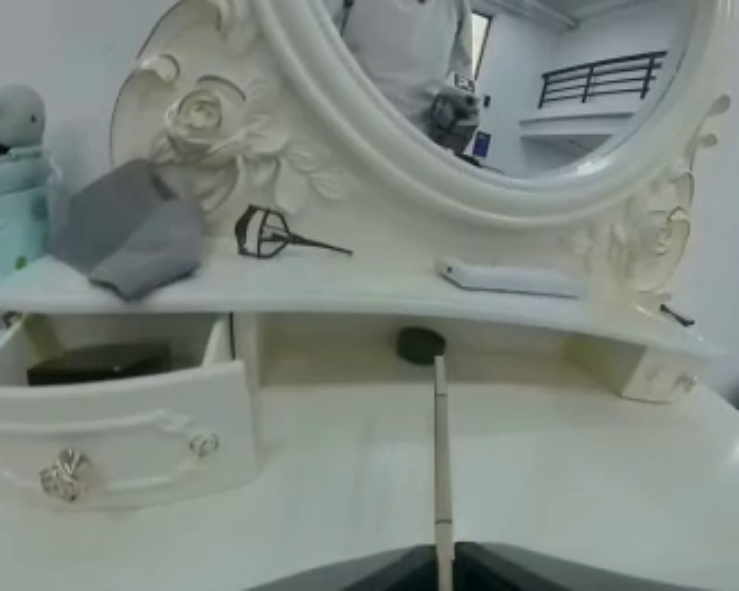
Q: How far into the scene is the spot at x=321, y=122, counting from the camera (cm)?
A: 28.2 centimeters
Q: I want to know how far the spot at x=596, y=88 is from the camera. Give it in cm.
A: 411.4 centimeters
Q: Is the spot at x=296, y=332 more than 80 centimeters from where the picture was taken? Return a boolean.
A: false
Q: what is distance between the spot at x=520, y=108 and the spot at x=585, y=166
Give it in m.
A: 6.131 meters
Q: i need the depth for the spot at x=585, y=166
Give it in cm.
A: 34.8 centimeters
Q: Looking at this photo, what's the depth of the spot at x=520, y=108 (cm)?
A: 521.9 centimeters
